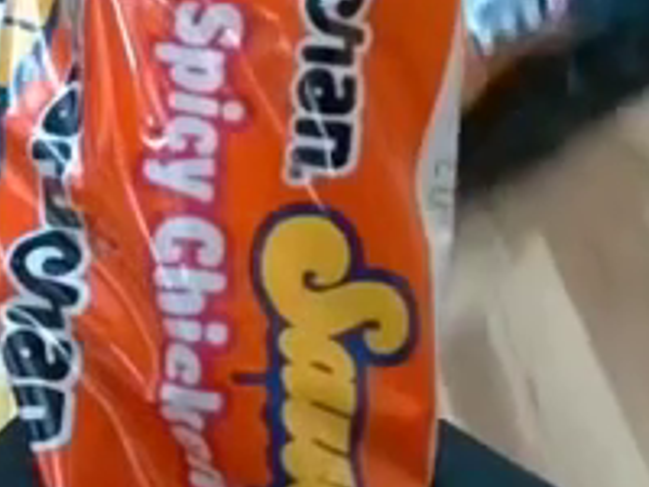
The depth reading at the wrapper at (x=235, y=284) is 80 millimeters.
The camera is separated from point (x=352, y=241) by 81 millimeters.
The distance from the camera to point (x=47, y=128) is 85 millimeters.
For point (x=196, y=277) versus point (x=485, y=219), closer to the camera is point (x=196, y=277).
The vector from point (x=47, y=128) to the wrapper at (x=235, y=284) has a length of 21 millimeters.
